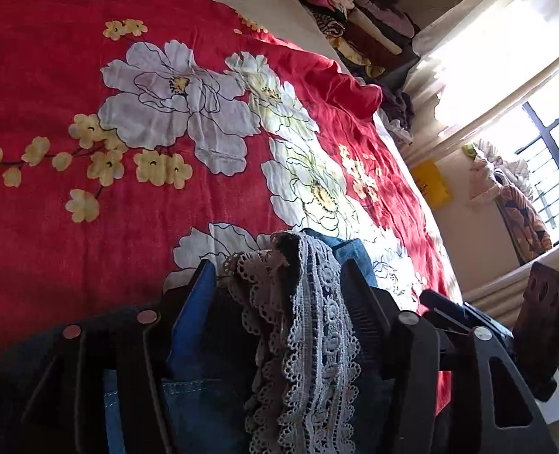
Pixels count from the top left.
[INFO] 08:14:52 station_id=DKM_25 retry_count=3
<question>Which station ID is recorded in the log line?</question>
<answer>DKM_25</answer>
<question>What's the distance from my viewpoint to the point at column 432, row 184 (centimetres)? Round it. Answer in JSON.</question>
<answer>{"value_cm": 152}</answer>
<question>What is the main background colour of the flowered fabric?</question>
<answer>The background of the flowered fabric is red.</answer>
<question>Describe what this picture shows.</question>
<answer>A gripper's dark fingers are around a piece of dark fabric with lacy trim, lying on flowered bedding in a room with a window.</answer>
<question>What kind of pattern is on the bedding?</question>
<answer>It has a floral pattern with large and small flowers.</answer>
